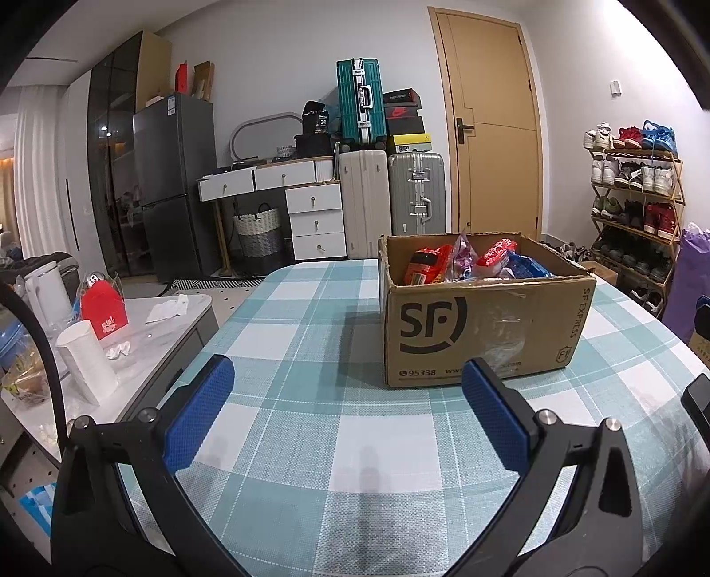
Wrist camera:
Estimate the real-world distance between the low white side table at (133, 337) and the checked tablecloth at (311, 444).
71 centimeters

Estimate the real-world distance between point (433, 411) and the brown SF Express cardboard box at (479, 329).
9 centimeters

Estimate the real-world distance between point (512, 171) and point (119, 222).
438 centimeters

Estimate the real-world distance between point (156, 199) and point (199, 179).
50 centimeters

